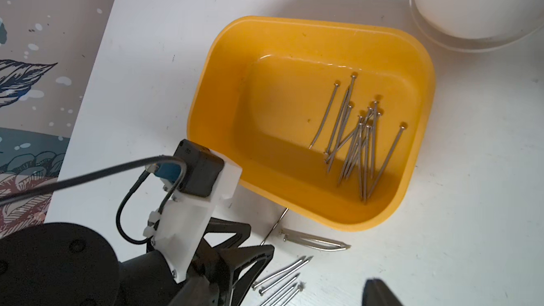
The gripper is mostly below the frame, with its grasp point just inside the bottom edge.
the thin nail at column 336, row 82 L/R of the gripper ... Right.
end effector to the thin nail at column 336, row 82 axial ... 24.0 cm.
